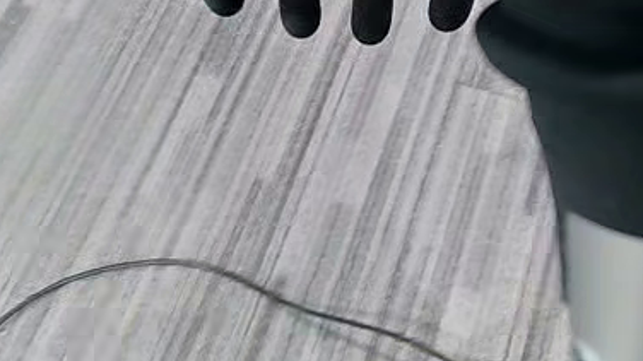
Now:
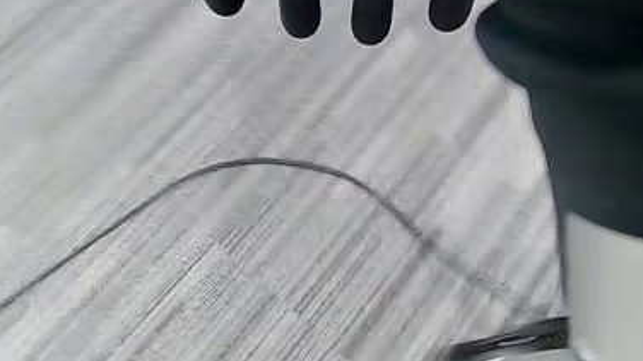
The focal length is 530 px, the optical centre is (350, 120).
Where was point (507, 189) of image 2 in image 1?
[339, 213]
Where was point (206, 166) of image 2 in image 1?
[16, 303]
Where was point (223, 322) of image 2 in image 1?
out of view
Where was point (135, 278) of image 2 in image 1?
out of view
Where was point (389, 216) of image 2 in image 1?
[226, 285]
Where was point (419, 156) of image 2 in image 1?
[243, 209]
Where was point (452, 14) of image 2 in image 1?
on the gripper
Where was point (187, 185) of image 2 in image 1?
[1, 327]
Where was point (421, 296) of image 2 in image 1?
[278, 359]
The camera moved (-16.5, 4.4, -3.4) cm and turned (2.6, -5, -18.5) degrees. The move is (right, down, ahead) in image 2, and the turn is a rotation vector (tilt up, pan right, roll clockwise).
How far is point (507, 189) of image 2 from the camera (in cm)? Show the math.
Same point in image 1: (339, 213)
Lens distortion: small
Without the rotation = (339, 213) rotated by (-2.6, 5, 18.5) degrees = (352, 237)
Disparity in x = 352 − 507 = -155 px
Pixels from centre = 352 − 350 = 2 px
Depth = (focal length × move right − pixels from centre × move ahead) ÷ disparity = (530 × (-16.5) − 2 × (-3.4)) ÷ (-155) = (-8745 − (-6.8)) ÷ (-155) = -8738.2 ÷ (-155) = 56.4 cm
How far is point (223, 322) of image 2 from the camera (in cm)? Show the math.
Same point in image 1: out of view, so can't triangulate
Depth by eye ≈ 52.0 cm
